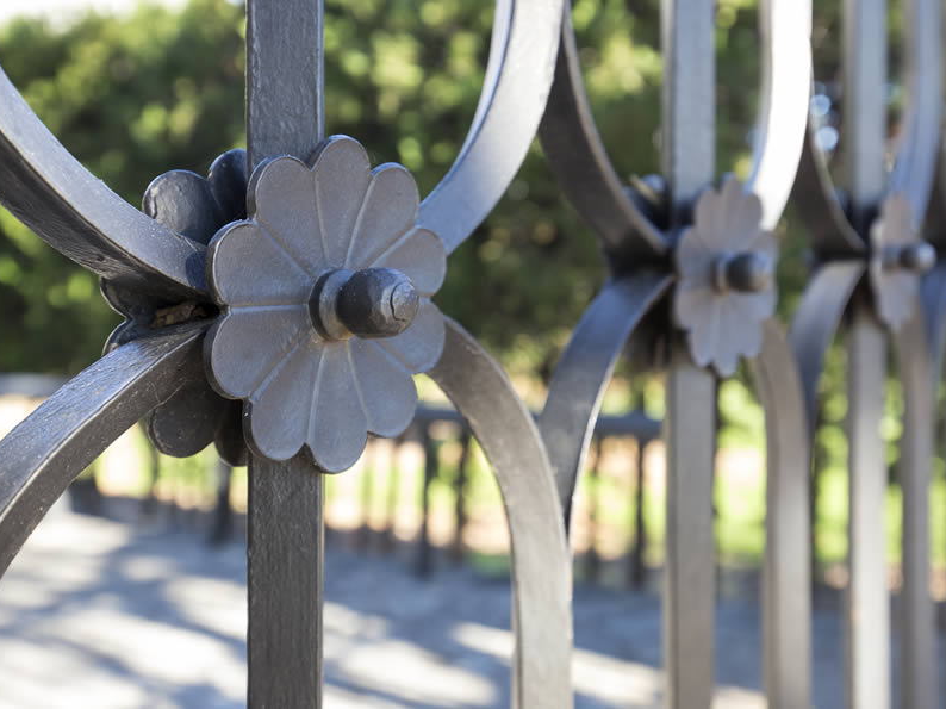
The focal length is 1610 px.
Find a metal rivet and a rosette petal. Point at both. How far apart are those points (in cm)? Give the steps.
Metal rivet: pixel (363, 304), depth ≈ 41.8 cm
Rosette petal: pixel (336, 412), depth ≈ 43.5 cm
Difference across the image ≈ 3.1 cm
Depth difference = 43.5 - 41.8 = 1.7 cm
Distance = √(difference across the image² + depth difference²) = √(3.1² + 1.7²) = 3.5 cm
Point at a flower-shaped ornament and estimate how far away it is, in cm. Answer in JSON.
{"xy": [324, 305], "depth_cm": 42.4}
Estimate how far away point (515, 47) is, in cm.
51.3
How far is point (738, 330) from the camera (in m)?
0.585
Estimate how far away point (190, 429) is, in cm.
42.3
